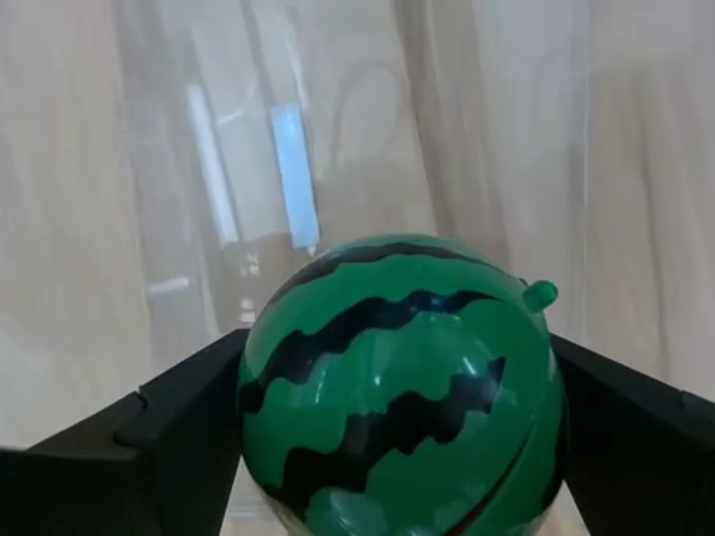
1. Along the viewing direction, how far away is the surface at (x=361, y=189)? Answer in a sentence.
That's 6.2 inches.
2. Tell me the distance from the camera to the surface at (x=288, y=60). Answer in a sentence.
It's 6.0 inches away.
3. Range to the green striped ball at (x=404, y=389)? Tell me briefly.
Somewhere near 2.6 inches.
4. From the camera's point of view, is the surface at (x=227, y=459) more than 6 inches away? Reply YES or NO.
NO
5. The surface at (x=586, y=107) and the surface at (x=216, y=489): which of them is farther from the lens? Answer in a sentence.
I think the surface at (x=586, y=107).
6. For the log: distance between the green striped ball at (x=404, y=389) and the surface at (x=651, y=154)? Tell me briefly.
5.5 inches or so.
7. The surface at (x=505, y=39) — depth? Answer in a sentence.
The camera is 6.0 inches from the surface at (x=505, y=39).
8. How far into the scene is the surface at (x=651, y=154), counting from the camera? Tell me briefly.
6.2 inches.
